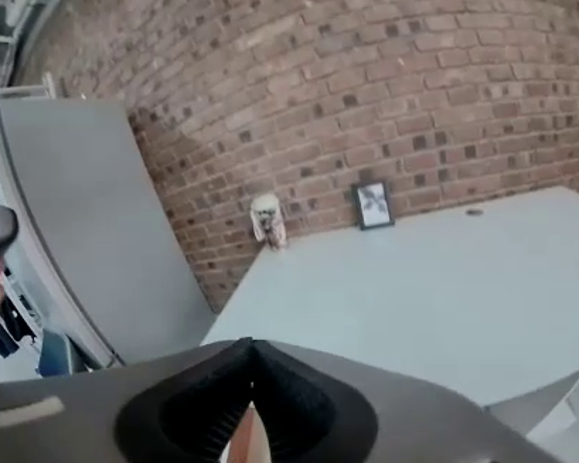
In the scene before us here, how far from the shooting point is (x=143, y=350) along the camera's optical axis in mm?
552

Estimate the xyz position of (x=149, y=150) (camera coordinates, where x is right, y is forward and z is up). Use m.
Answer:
(-0.580, 0.749, 0.351)

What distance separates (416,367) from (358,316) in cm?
13.8

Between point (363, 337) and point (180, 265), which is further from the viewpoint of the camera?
point (180, 265)

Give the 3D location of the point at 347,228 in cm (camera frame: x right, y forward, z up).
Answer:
(20.2, 74.3, 1.0)

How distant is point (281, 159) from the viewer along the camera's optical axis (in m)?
0.697

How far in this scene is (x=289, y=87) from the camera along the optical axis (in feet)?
1.960

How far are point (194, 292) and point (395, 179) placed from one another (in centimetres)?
90.6

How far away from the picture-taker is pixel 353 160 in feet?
2.175

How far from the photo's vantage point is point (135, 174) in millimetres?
655

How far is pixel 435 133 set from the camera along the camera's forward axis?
583mm

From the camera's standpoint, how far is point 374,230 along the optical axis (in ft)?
2.229

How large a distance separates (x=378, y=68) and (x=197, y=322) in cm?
115.4

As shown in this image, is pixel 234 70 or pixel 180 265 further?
pixel 180 265

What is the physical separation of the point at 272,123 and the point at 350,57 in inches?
12.40

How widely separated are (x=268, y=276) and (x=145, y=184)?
1.946 ft

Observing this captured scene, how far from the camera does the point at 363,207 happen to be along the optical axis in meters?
0.681

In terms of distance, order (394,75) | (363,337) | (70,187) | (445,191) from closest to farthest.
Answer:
(363,337) < (70,187) < (394,75) < (445,191)

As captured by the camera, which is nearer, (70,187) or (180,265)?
(70,187)

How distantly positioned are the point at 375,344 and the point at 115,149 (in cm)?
92.6

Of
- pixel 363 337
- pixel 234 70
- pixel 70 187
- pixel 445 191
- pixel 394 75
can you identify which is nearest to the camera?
pixel 363 337

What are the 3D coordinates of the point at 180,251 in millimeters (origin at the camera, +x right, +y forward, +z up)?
(-466, 835, -85)

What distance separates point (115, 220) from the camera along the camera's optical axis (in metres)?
0.551
